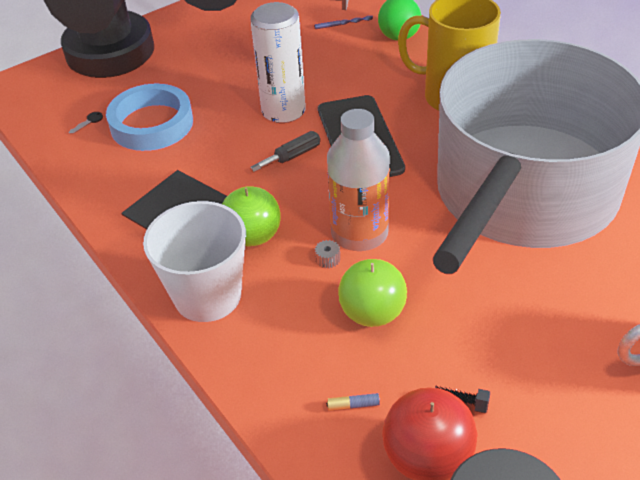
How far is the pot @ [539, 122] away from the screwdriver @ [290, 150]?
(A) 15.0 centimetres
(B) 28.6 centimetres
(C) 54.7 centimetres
B
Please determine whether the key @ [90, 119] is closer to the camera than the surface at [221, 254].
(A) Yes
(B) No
B
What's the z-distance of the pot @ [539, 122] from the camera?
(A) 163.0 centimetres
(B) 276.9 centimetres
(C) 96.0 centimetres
C
